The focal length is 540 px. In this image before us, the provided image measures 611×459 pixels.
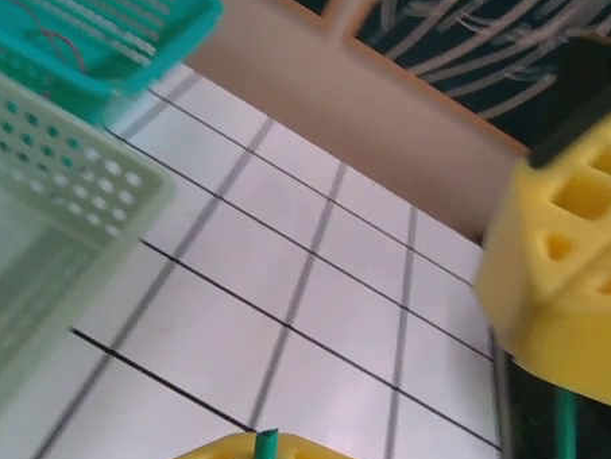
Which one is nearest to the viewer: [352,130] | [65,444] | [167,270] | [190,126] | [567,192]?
[567,192]

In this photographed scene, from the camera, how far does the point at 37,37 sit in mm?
501

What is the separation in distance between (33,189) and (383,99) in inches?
17.20

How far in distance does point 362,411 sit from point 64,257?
0.776 feet

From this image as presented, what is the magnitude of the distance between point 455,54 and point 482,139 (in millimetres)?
106

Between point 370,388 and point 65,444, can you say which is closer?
point 65,444

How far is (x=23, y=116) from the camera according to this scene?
1.061 feet

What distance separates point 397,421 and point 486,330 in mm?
193

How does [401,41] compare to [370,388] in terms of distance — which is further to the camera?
[401,41]

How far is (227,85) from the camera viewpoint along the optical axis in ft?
2.265

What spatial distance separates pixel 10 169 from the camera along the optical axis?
1.142 ft

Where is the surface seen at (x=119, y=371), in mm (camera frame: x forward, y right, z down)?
(309, -112, 86)

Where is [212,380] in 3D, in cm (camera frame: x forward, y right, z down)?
(33.9, -6.1, 9.8)

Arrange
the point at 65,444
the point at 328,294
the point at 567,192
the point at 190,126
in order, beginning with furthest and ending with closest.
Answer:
the point at 190,126 → the point at 328,294 → the point at 65,444 → the point at 567,192

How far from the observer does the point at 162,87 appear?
56.5 centimetres

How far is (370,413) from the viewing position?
38.7 cm

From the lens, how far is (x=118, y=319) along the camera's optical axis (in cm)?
33.5

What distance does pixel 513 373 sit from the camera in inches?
20.02

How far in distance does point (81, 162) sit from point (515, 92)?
0.492m

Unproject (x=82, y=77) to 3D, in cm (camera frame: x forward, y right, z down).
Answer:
(31.9, -13.6, -9.2)

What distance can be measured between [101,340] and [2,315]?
6.0cm

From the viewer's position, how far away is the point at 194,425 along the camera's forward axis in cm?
30.9

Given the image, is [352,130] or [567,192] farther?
[352,130]
